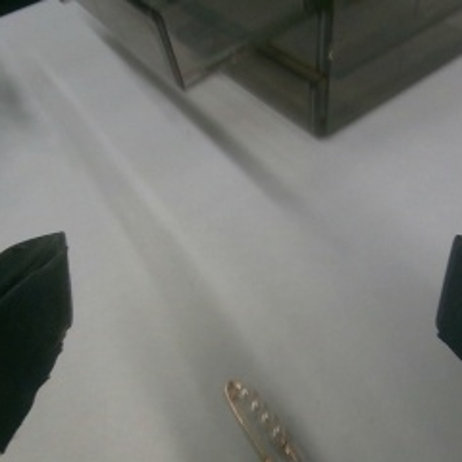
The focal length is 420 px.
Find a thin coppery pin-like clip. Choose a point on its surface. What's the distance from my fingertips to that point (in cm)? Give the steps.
Where the fingertips would meet: pixel (244, 255), depth ≈ 11.2 cm
Thin coppery pin-like clip: pixel (266, 434), depth ≈ 14.4 cm
Ahead = object depth − fingertip depth = 14.4 − 11.2 = 3.2 cm
Right of the fingertips ≈ 1.0 cm
Down from the fingertips ≈ 6.4 cm
Straight-line distance = √(ahead² + right² + down²) = √(3.2² + 1.0² + 6.4²) = 7.2 cm
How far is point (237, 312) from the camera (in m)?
0.174
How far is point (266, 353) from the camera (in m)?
0.162
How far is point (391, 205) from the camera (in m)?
0.194
